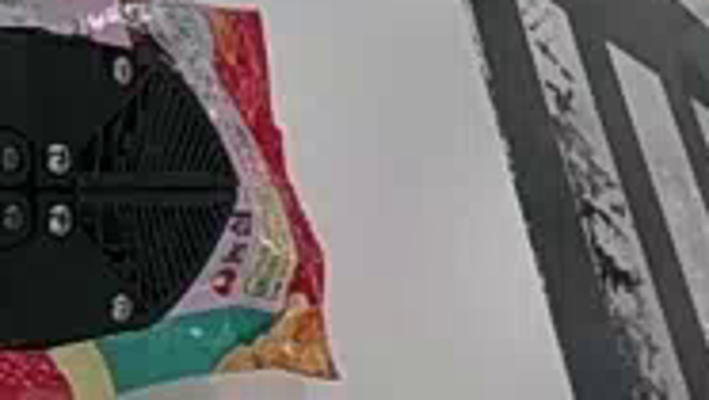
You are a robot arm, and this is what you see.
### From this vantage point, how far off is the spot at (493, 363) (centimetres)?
The depth is 49.9 centimetres.

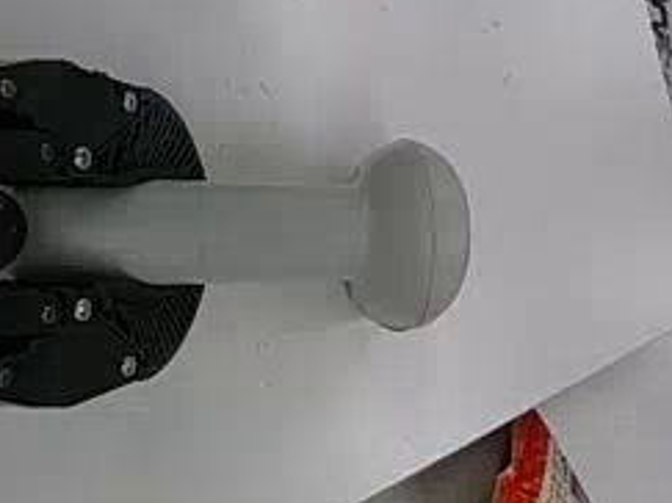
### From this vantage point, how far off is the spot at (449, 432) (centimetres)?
The depth is 27.8 centimetres.

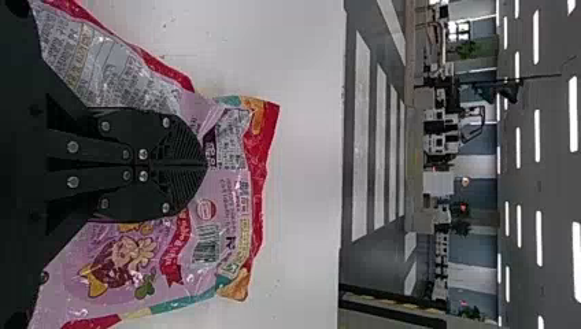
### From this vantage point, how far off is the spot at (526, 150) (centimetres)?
The depth is 801.7 centimetres.

